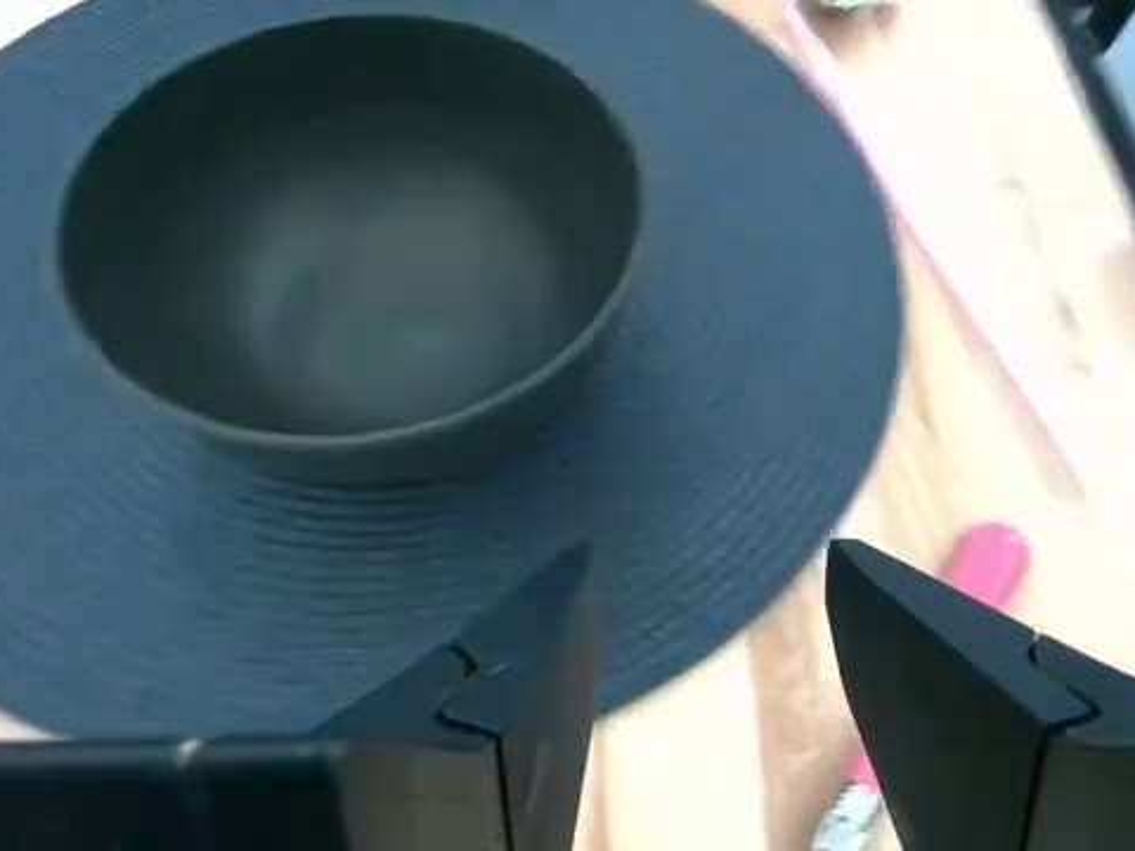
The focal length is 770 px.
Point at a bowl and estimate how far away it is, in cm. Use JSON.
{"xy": [351, 223], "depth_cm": 25.4}
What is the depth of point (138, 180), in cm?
21.3
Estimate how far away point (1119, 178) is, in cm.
33.4
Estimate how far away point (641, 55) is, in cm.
33.9
